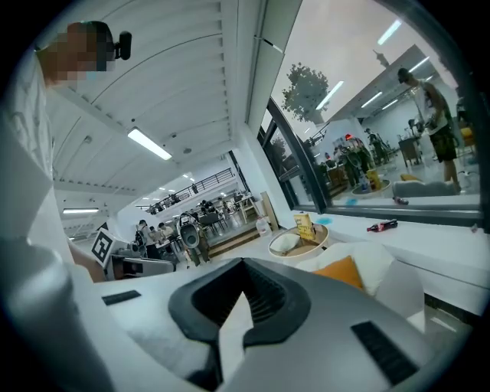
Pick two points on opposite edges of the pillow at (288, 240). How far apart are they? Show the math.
Physical size ≈ 26.4 cm
Endpoints: (272, 249), (299, 235)
Apparent size = √((299 − 272)² + (249 − 235)²) = 30 px
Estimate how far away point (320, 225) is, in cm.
102.3
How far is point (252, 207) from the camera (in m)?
3.601
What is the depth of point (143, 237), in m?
2.569
